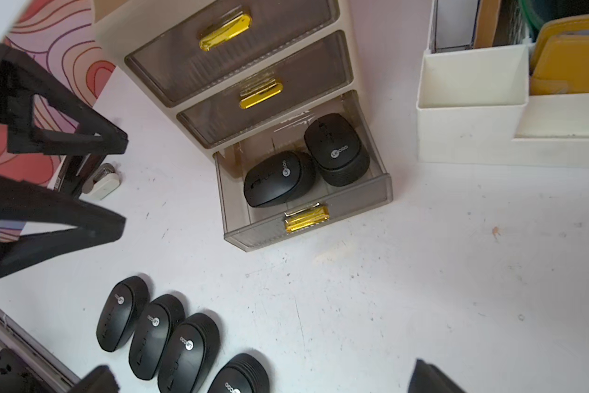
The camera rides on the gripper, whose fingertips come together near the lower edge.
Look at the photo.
[INFO] fingertips → the gold handle at pixel 236,25: 11.0 in
[INFO] claw tip to the shallow drawer at pixel 255,228 distance: 10.4 in
